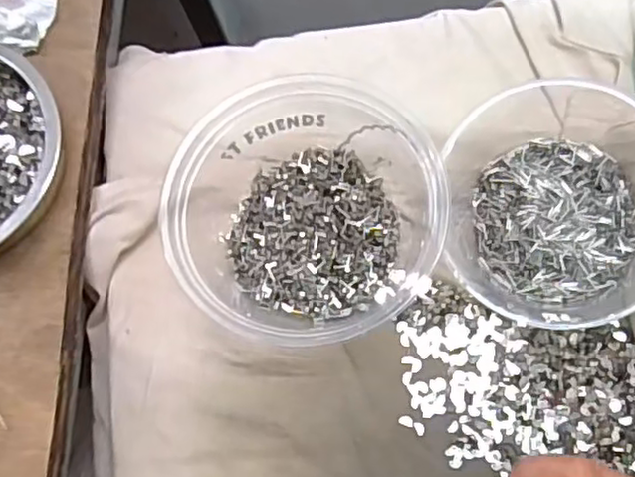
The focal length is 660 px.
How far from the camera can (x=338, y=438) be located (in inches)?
13.01

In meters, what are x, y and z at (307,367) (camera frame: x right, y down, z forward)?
(-0.004, 0.067, 0.340)

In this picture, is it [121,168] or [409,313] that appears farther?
[121,168]

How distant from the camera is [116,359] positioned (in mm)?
370

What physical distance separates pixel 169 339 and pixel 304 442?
3.63 inches

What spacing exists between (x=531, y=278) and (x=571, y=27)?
16.2 cm

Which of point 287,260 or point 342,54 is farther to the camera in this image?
point 342,54

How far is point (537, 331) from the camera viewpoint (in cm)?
32.4

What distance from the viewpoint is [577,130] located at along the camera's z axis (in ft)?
1.19

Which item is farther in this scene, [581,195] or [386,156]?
[386,156]

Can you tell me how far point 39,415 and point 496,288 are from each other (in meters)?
0.23

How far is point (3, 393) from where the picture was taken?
33.6 cm

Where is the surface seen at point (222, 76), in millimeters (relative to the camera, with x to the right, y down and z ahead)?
(-55, -96, 408)

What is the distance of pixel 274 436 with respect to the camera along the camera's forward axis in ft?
1.10

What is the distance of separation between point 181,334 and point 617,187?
9.60 inches

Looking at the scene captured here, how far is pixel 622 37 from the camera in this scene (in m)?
0.37

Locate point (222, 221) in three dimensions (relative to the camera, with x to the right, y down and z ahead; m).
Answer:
(-0.051, -0.008, 0.370)

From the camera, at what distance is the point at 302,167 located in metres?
0.37

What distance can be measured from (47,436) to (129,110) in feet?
0.64

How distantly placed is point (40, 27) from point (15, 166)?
0.09 m

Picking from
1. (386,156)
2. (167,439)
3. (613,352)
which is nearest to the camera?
(613,352)

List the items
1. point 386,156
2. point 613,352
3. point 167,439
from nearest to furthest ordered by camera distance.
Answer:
point 613,352 < point 167,439 < point 386,156

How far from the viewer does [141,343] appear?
0.37m
